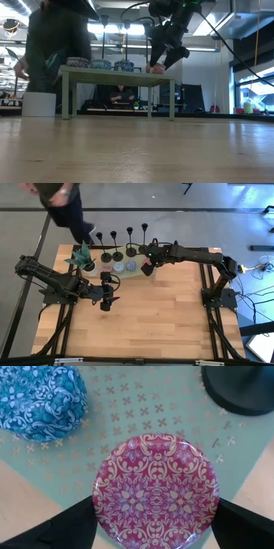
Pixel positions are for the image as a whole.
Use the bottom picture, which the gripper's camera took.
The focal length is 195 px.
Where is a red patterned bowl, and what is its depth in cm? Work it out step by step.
Position in the image: (156, 494)
Opposite edges: (105, 459), (207, 529)
Size in pixels = √((207 - 105)² + (529 - 459)²) = 124 px
Real size ≈ 5.9 cm
Depth = focal length × real size / size in pixels = 195 × 5.9 / 124 = 9.3 cm
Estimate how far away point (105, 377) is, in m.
0.146
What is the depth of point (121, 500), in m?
0.091
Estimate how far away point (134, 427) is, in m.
0.138
